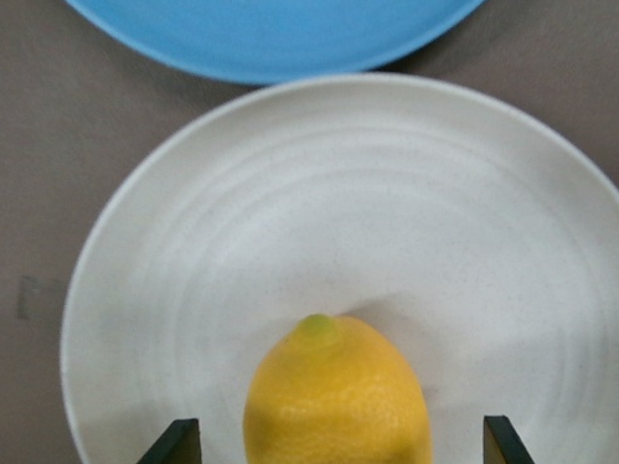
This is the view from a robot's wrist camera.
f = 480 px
1. Should you shift left or right to be lined up with the blue plate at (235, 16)?
left
2. How far forward until the jaws are level with the blue plate, in centimetres?
1.9 cm
3. Up or down relative to the camera picture to get the arm pointing at the blue plate?
up
4. How far the fingers are from the lemon, in centimetres?
2.1 cm
